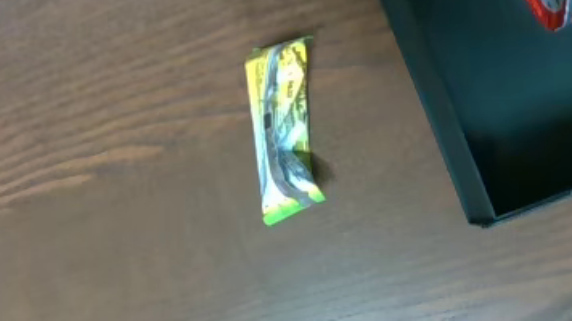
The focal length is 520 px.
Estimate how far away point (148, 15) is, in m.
0.39
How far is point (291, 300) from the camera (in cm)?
37.3
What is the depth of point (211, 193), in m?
0.38
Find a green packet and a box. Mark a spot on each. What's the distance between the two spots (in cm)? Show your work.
Green packet: at (275, 63), depth ≈ 34.3 cm
Box: at (564, 106), depth ≈ 34.0 cm
Gap across the image ≈ 19.1 cm
Depth gap = 34.3 − 34.0 = 0.3 cm
Total distance = √(gap across the image² + depth gap²) = √(19.1² + 0.3²) = 19.1 cm
